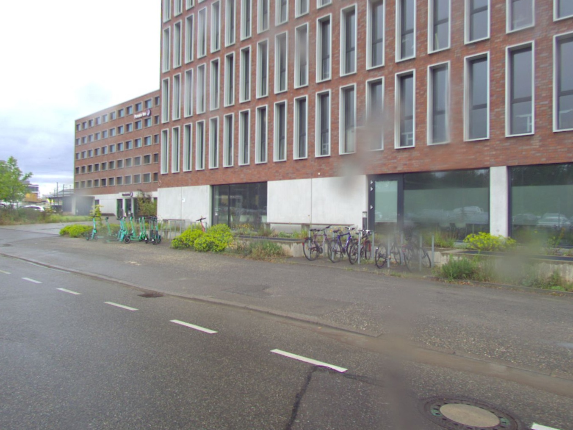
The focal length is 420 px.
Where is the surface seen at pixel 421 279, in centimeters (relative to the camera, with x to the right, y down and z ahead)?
(333, 154, 1052)

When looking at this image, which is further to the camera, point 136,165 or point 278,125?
point 136,165

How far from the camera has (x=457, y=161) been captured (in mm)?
15133

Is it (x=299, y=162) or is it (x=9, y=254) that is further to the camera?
(x=299, y=162)

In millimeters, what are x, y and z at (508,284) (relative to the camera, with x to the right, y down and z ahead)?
(4888, 1480, 9415)

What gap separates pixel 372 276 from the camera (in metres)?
11.3

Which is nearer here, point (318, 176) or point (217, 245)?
point (217, 245)

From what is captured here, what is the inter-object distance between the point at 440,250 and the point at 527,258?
3.07 m

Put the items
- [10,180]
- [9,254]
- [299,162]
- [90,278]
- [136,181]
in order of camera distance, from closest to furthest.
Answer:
[90,278], [9,254], [299,162], [10,180], [136,181]

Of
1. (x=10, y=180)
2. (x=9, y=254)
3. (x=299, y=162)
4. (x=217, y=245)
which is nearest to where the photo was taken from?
(x=217, y=245)

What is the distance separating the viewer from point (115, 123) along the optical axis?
7770cm

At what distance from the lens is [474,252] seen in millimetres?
11887

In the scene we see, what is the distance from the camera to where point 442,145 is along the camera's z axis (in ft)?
50.5

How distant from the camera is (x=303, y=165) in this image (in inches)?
788

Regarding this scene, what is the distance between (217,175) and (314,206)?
24.7 ft

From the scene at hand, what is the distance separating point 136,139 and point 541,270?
236ft

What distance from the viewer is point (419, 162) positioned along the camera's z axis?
16126mm

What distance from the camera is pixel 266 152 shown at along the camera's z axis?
2169 cm

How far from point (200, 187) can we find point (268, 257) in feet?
42.2

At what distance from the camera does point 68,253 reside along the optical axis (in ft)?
57.9

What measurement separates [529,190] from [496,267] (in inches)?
216

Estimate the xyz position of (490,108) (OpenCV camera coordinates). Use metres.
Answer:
(6.97, -3.54, 14.42)

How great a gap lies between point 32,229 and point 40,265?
26.7m
